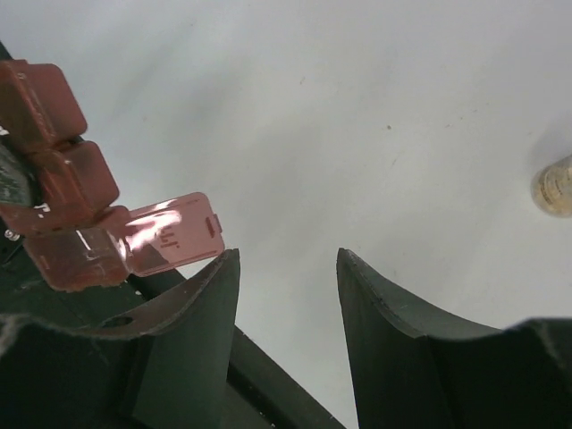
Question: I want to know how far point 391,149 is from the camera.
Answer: About 0.349 m.

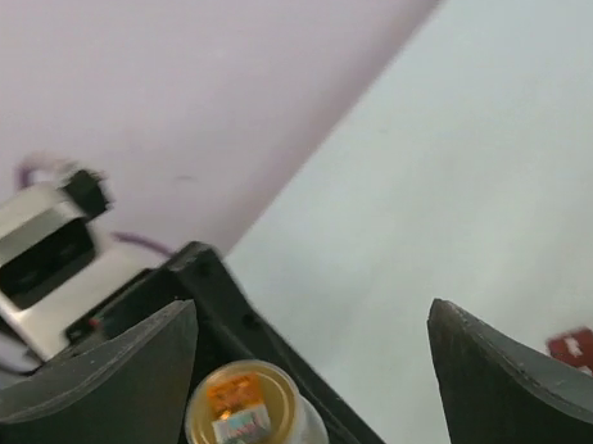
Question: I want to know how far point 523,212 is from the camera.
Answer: About 0.544 m.

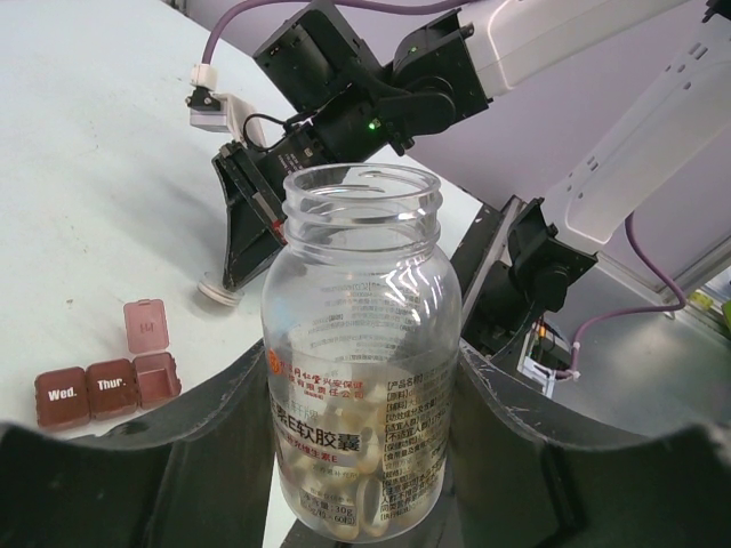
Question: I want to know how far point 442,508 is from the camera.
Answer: About 0.358 m.

